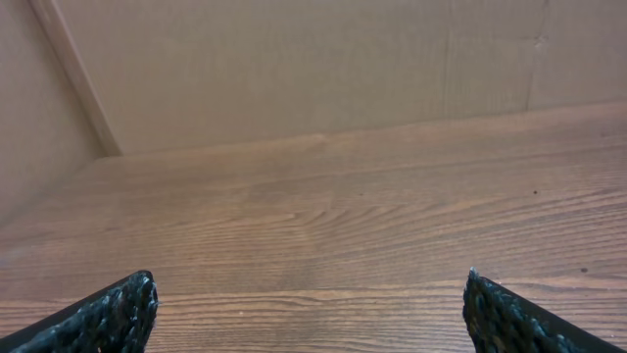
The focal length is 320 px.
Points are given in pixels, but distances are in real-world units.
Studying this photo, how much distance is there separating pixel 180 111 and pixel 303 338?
20.48 inches

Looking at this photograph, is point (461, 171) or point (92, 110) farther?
point (92, 110)

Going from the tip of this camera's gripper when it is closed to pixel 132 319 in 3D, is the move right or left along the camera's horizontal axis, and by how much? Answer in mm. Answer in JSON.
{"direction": "left", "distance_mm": 47}

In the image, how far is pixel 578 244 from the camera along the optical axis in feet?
0.982

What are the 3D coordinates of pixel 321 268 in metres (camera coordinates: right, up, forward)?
(0.007, -0.092, 0.323)

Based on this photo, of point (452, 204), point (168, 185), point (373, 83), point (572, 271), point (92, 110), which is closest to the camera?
point (572, 271)

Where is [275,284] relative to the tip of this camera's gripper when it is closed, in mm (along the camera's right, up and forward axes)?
(-38, -72, 218)

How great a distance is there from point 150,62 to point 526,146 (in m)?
0.651

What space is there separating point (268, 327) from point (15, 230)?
0.468m

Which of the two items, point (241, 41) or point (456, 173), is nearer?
point (456, 173)

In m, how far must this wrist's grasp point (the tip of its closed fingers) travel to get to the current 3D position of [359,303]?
0.204

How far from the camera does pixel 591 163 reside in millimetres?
406

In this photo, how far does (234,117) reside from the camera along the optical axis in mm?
626

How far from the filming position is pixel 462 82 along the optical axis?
56.2cm

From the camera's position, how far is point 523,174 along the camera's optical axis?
16.02 inches

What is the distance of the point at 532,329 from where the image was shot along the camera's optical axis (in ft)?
0.219

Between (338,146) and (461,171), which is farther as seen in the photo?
(338,146)

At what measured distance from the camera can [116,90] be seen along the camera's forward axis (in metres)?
0.620

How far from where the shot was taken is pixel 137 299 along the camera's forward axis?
8.5 centimetres

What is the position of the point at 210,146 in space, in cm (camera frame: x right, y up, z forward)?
(-21.4, 6.2, 65.0)

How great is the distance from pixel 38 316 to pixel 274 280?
0.246 meters

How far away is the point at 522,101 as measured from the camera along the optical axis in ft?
1.866

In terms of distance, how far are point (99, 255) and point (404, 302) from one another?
0.368 m

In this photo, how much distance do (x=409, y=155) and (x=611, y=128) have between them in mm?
299

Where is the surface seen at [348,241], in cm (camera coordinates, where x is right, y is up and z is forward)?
(3.6, -7.1, 35.0)

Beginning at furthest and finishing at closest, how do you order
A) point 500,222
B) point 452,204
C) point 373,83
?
point 373,83 > point 452,204 > point 500,222

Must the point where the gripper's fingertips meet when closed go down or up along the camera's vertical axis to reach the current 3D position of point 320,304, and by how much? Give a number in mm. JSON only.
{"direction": "down", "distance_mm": 80}
